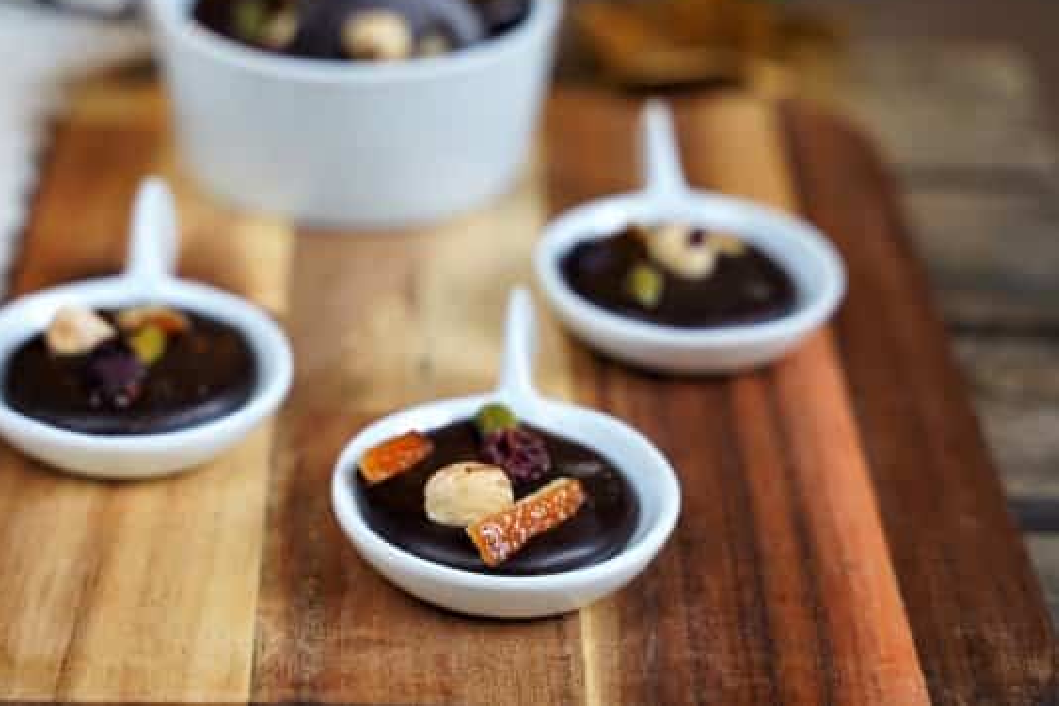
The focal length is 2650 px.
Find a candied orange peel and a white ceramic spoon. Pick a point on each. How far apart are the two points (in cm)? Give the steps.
Candied orange peel: at (526, 520), depth ≈ 41.9 cm
White ceramic spoon: at (546, 419), depth ≈ 45.4 cm
Gap across the image ≈ 1.5 cm
Depth gap = 45.4 - 41.9 = 3.5 cm
Straight-line distance = √(gap across the image² + depth gap²) = √(1.5² + 3.5²) = 3.8 cm
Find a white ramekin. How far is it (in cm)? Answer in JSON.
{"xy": [344, 104], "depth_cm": 51.5}
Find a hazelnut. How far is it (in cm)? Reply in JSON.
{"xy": [467, 492], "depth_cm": 42.0}
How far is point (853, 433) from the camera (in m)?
0.476
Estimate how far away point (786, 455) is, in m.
0.468
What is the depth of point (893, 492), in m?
0.462
